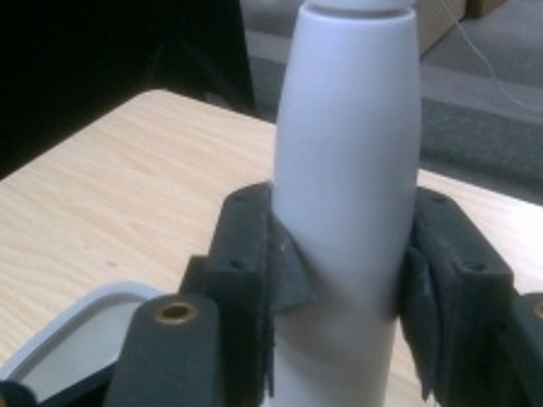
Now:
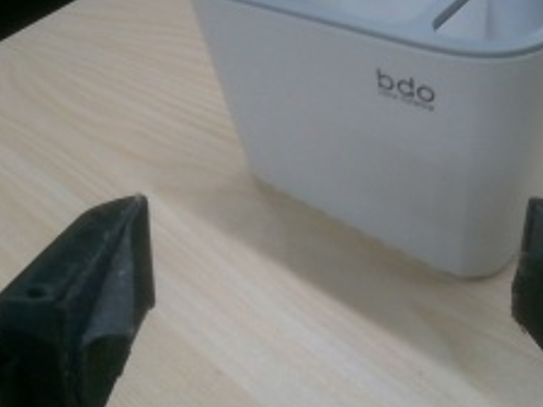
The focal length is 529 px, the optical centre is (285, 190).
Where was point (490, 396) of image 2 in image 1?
out of view
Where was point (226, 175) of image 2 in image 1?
out of view
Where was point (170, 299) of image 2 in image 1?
out of view
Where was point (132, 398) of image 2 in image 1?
out of view
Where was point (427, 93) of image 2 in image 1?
out of view
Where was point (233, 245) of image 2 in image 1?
out of view
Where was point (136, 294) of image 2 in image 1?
on the gripper
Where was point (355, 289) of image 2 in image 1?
out of view
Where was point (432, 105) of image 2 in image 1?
out of view
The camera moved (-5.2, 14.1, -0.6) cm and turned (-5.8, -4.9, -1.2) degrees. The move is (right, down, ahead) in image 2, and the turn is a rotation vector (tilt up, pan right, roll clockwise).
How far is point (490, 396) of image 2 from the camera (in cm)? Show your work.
Same point in image 1: out of view, so can't triangulate
Depth by eye ≈ 18.7 cm
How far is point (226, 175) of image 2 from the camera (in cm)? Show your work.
Same point in image 1: out of view, so can't triangulate
Depth by eye ≈ 29.2 cm
